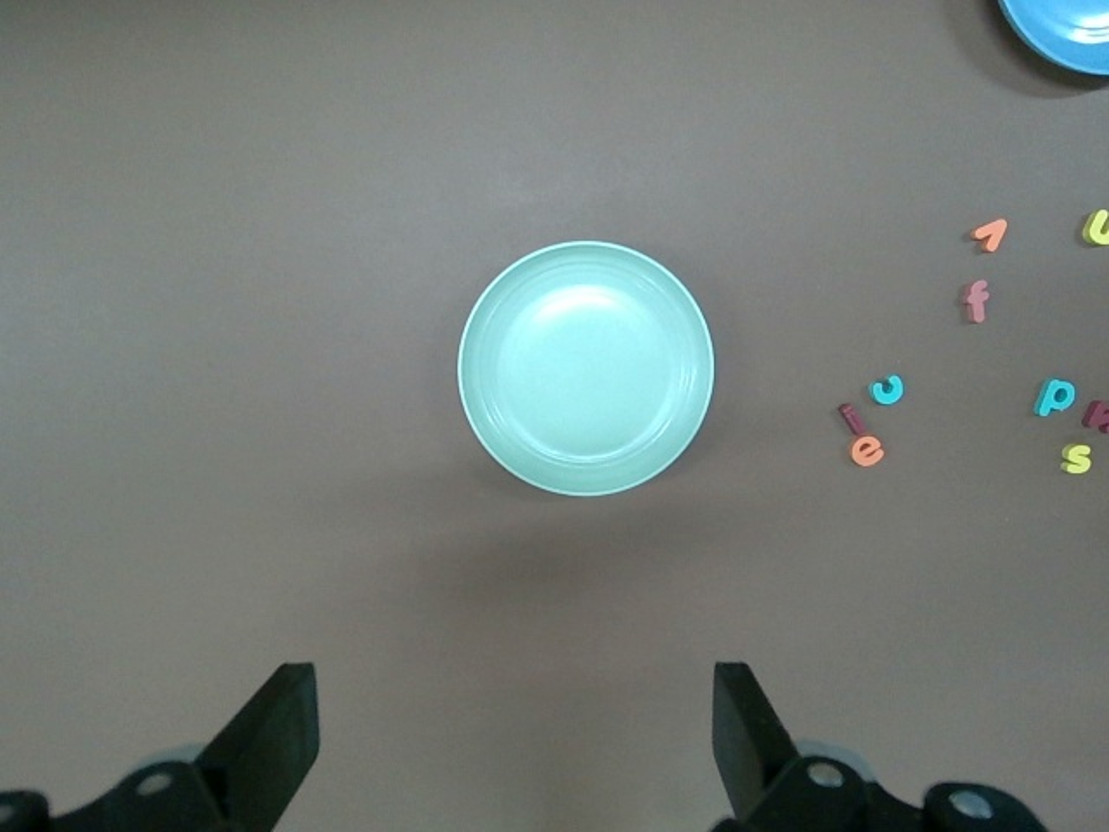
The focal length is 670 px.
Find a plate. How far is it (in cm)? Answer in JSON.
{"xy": [586, 345], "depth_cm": 53.3}
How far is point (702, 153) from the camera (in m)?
0.52
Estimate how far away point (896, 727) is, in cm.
59.7
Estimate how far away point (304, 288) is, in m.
0.53
